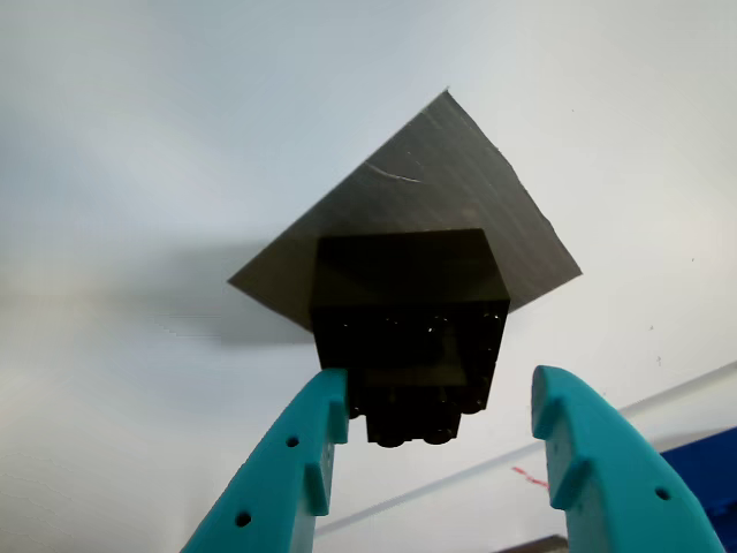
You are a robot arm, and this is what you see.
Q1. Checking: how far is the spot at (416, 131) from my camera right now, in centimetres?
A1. Roughly 11.0 centimetres

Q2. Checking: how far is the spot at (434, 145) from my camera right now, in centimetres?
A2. Roughly 11.0 centimetres

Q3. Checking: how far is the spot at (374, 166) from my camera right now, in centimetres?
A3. Roughly 11.4 centimetres

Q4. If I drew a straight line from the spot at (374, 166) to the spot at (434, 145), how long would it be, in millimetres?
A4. Roughly 17 millimetres

